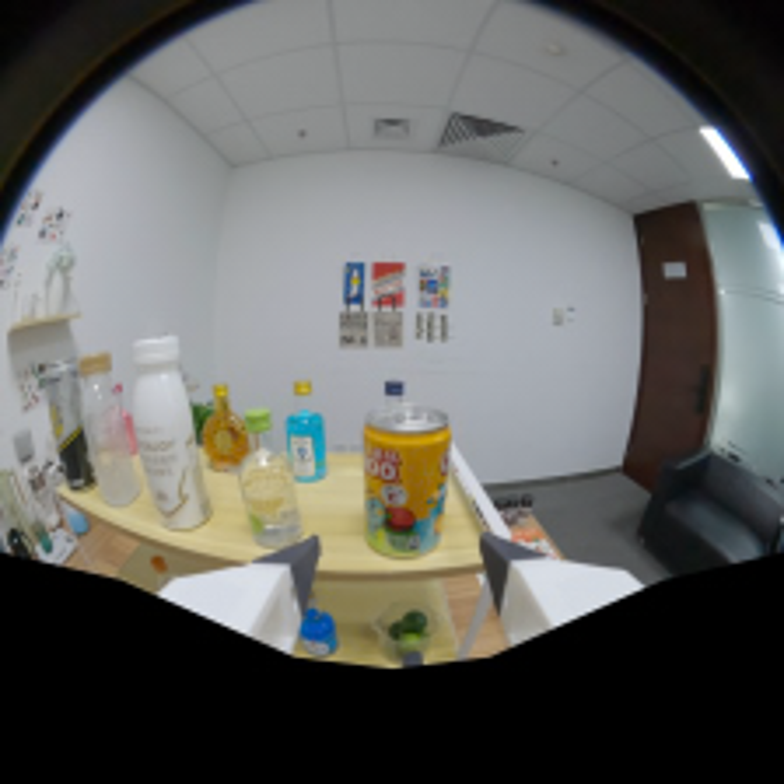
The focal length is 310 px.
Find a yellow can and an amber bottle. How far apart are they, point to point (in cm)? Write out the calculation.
Yellow can: pixel (407, 481), depth ≈ 16.9 cm
Amber bottle: pixel (222, 432), depth ≈ 28.5 cm
Gap across the image ≈ 18.7 cm
Depth gap = 28.5 - 16.9 = 11.6 cm
Total distance = √(gap across the image² + depth gap²) = √(18.7² + 11.6²) = 22.0 cm
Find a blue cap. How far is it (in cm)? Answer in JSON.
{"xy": [316, 631], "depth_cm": 21.4}
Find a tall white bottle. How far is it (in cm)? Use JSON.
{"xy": [169, 432], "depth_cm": 17.0}
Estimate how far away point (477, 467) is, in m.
2.19
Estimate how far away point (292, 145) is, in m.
1.49
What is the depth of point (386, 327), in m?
1.94
